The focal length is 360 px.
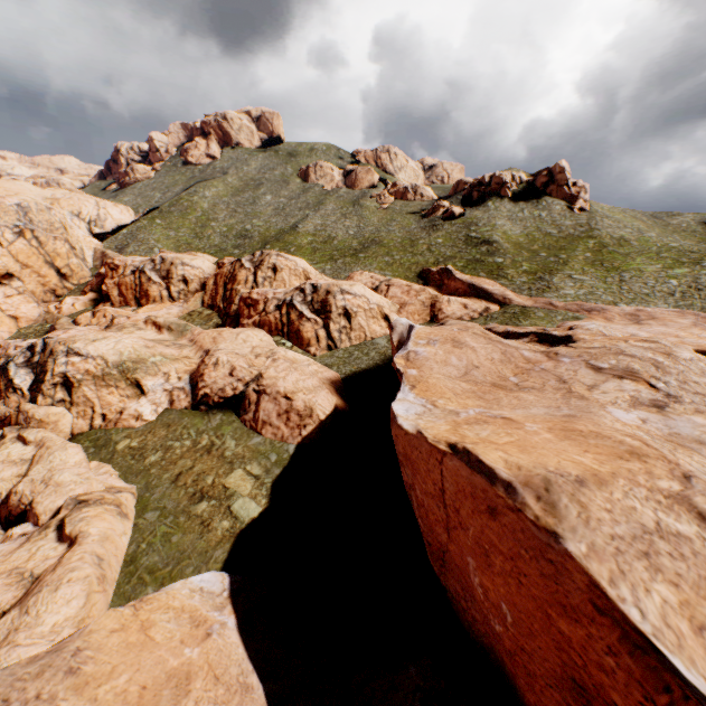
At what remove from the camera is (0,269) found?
52040mm

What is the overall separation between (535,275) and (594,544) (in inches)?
1806

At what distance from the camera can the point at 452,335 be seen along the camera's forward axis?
1018 inches

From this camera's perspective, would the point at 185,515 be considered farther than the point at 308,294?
No

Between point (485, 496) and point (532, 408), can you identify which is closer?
point (485, 496)

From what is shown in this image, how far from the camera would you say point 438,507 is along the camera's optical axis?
13.1 metres

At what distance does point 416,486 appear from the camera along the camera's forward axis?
1461cm

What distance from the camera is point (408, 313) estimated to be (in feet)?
138

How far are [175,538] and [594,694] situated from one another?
801 inches

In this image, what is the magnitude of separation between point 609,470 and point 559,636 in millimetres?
4920

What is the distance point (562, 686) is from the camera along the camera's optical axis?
9267 mm

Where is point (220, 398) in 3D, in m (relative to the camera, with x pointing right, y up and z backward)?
(-11.15, -3.84, -30.33)

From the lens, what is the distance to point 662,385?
1872 cm

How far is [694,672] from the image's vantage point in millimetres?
6675

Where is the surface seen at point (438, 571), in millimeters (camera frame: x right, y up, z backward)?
(3574, -9124, -15056)

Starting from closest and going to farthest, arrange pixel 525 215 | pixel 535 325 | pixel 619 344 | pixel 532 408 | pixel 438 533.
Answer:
pixel 438 533 → pixel 532 408 → pixel 619 344 → pixel 535 325 → pixel 525 215

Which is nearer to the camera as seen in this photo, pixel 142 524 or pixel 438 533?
pixel 438 533

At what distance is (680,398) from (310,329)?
30006 mm

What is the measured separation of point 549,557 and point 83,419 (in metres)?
35.1

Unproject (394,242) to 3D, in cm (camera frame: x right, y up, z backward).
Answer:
(797, 2131, -6842)

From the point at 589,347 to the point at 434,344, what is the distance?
9.61 meters

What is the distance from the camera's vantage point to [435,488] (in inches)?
515

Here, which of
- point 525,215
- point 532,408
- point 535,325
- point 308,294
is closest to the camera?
point 532,408
